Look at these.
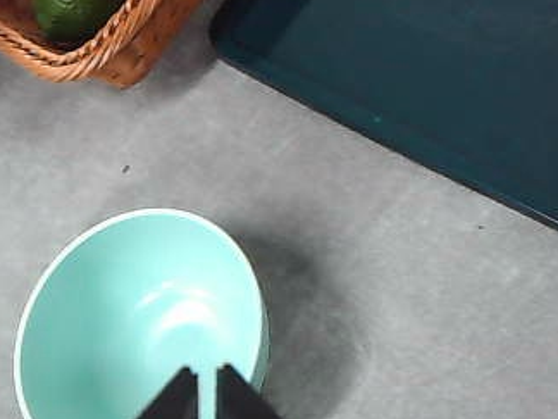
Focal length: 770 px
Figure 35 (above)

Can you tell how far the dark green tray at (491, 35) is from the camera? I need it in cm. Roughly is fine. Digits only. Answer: 40
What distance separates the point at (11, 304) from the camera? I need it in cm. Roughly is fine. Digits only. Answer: 43
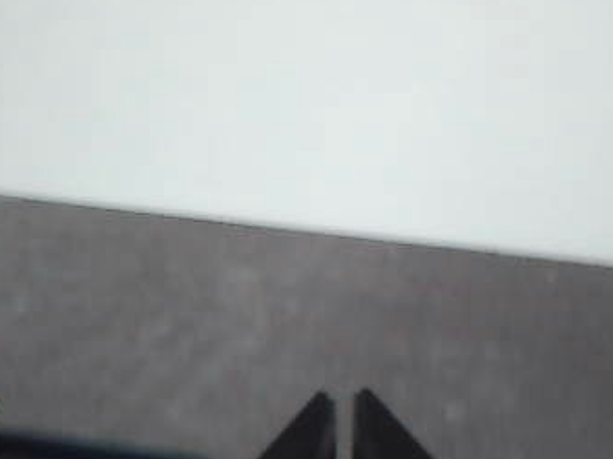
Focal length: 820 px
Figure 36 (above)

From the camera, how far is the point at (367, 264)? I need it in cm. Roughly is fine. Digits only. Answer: 70
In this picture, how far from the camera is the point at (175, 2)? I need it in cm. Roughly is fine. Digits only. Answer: 74
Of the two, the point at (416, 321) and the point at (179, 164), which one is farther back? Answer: point at (179, 164)
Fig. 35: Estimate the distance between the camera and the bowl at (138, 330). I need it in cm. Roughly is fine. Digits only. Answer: 39
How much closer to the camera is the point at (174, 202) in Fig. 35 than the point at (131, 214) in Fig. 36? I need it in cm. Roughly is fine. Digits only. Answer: 39
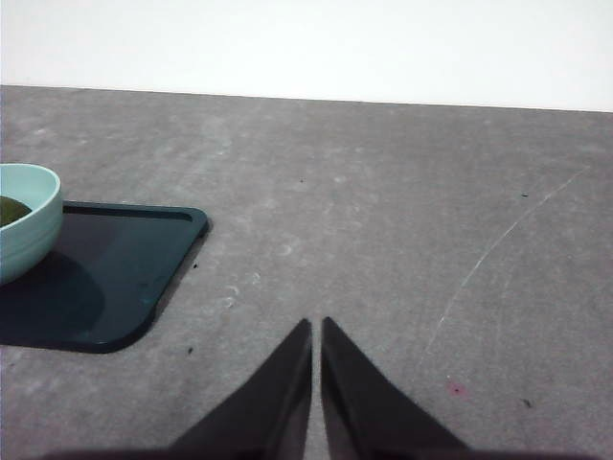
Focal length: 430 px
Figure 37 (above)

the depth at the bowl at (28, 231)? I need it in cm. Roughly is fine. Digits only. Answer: 29
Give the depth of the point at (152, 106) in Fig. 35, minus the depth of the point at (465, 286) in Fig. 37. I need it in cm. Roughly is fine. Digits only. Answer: 14
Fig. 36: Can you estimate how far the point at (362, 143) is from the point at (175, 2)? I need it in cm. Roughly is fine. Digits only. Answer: 21
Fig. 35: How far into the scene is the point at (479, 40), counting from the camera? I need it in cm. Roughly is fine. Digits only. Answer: 40
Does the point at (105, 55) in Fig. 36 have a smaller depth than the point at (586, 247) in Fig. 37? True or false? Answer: false
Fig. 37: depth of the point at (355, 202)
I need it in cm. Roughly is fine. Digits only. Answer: 42
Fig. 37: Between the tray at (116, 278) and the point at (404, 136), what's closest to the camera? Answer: tray at (116, 278)
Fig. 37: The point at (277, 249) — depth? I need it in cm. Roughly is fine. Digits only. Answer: 35
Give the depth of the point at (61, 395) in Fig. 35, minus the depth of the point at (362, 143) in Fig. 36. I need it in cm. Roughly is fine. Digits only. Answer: -38
